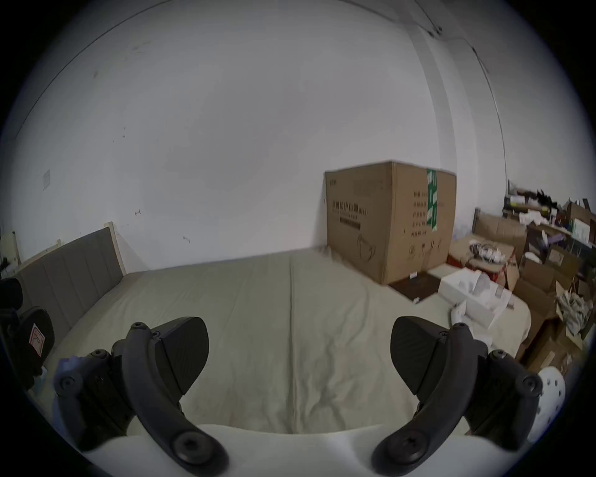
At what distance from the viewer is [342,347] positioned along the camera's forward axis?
39.6 cm

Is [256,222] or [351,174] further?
[256,222]

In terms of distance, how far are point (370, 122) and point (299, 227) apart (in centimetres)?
93.0

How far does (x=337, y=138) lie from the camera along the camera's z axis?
101.8 centimetres

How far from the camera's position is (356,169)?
75.0 centimetres

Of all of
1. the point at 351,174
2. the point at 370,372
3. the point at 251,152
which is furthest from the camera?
the point at 251,152

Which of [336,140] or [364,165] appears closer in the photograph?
[364,165]

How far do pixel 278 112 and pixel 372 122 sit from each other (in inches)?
26.98

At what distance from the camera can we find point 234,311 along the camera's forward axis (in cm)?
56.1

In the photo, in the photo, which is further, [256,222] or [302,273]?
[256,222]

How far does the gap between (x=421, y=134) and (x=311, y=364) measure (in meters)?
1.85

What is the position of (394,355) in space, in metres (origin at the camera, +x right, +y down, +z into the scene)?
(0.057, 0.069, 0.080)

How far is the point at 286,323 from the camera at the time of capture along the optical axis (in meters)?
0.50

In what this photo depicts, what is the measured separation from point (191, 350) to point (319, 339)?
44.6cm

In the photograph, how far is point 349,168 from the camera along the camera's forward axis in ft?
2.65

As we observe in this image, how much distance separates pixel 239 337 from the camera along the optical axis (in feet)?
1.46

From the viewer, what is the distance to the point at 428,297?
0.53 metres

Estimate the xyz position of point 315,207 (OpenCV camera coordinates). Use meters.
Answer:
(0.115, -0.200, 1.124)

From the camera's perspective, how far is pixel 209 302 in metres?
0.61

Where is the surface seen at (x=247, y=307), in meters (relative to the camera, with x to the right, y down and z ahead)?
(-0.181, 0.246, 0.587)

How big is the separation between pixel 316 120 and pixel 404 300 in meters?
1.09

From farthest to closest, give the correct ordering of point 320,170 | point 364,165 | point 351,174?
1. point 320,170
2. point 351,174
3. point 364,165

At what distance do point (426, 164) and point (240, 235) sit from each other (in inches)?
67.67
